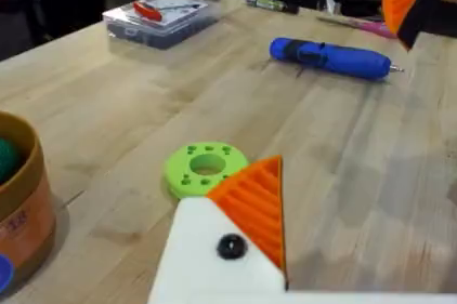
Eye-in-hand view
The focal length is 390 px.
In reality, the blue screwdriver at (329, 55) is 44 millimeters wide.
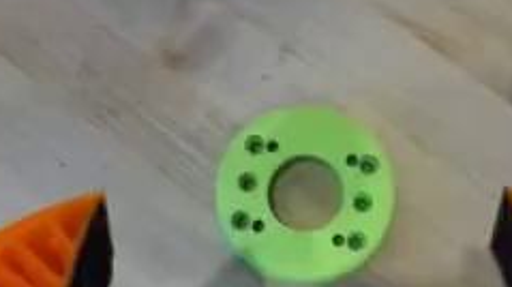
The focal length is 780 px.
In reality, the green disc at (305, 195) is 87 millimeters wide.
